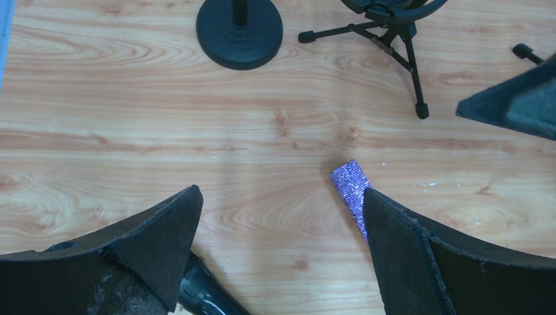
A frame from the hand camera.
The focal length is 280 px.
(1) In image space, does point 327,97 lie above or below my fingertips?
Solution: Above.
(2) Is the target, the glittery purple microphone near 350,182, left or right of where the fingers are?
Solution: Right.
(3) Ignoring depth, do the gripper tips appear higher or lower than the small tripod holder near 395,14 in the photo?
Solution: Lower.
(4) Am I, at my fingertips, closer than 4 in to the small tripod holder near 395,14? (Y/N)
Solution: N.
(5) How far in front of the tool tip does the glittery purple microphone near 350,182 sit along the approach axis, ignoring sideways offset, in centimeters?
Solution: Approximately 10.1 cm.
